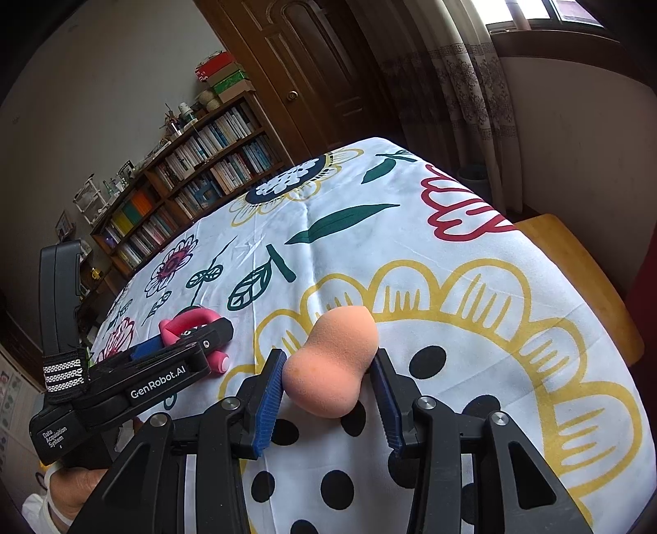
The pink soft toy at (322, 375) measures twenty-nine millimetres across.
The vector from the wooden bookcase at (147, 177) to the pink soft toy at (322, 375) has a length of one thousand seven hundred seventy millimetres.
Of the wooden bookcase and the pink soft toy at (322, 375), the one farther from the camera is the wooden bookcase.
